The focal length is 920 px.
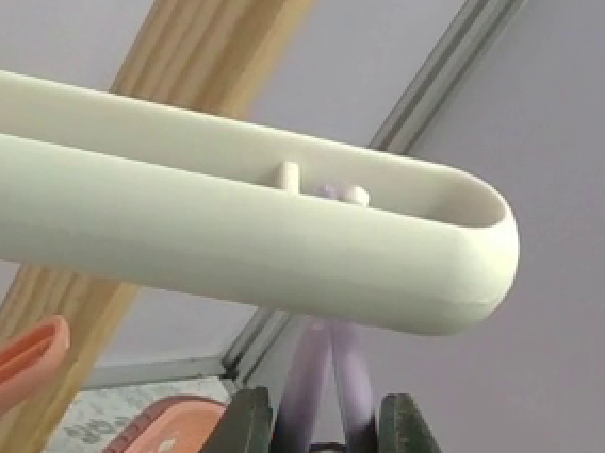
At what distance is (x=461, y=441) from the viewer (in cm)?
82.2

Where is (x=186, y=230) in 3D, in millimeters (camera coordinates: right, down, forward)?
(-13, 1, 108)

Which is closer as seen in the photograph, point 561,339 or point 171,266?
point 171,266

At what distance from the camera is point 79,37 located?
0.614 meters

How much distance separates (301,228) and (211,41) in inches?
8.52

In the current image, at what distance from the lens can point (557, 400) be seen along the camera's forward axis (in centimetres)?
76.2

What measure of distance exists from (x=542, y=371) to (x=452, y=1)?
328 mm

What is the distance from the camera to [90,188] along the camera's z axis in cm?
10.7

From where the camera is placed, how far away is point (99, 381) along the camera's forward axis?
0.857 meters

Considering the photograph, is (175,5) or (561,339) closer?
(175,5)

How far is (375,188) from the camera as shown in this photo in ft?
0.413

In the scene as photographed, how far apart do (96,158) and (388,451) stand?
0.050 meters

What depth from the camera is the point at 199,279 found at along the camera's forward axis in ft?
0.363

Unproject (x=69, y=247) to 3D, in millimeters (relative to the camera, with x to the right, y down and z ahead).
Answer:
(-27, 3, 108)

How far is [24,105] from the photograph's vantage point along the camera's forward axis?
0.385ft

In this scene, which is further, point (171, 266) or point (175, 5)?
point (175, 5)

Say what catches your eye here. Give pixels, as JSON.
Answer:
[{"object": "purple plastic clip", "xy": [329, 413]}]

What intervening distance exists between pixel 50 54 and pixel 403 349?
17.12 inches
